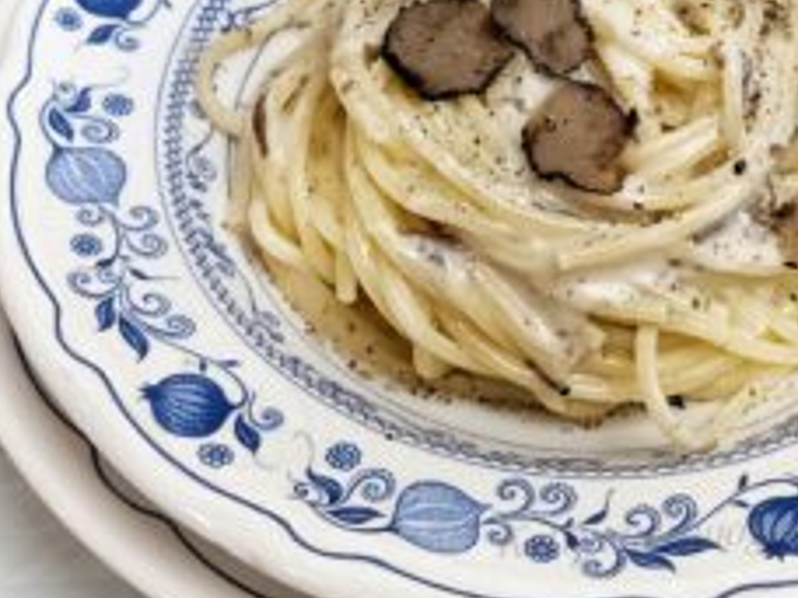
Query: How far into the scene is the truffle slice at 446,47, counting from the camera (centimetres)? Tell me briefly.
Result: Roughly 57.4 cm from the viewpoint.
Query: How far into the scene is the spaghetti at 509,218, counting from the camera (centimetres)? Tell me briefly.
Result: Roughly 55.9 cm from the viewpoint.
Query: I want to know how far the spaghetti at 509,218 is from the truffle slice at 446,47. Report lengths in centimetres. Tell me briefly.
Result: It's about 4.1 cm.
